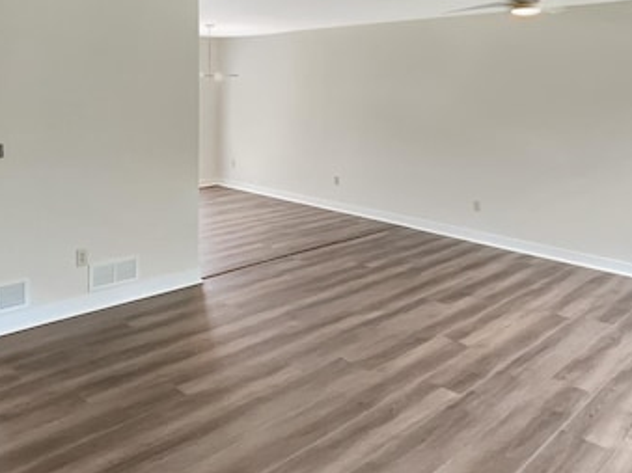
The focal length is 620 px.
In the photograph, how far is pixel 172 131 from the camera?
4.87 m

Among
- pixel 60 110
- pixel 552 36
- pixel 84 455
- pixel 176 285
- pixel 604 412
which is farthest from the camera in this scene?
pixel 552 36

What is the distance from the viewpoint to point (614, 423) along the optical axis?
3.34m

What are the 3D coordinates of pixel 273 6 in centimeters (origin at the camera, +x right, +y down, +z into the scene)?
(-42, -222, 589)

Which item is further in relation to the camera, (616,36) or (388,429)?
(616,36)

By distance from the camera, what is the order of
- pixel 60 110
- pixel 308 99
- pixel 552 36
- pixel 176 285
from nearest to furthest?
pixel 60 110, pixel 176 285, pixel 552 36, pixel 308 99

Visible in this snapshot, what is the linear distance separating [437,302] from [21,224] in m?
3.15

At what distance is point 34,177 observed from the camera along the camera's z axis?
4.05m

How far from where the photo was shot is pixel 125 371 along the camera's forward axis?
3.60 meters

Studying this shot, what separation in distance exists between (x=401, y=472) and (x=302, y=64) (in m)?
6.73

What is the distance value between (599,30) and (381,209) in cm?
315

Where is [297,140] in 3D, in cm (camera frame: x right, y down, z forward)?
(-29, -138, 885)

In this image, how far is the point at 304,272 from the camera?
569cm

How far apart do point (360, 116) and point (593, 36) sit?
2.88m

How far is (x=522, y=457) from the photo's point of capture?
2984 mm

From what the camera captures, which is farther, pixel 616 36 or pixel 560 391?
pixel 616 36

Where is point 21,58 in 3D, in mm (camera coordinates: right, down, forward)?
(-1919, -1160, 3846)

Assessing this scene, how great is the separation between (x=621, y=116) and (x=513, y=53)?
125 centimetres

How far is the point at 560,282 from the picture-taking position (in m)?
5.72

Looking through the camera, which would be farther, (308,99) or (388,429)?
(308,99)

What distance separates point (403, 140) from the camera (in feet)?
25.0

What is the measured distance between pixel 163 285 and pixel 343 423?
92.8 inches

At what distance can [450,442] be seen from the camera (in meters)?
3.06
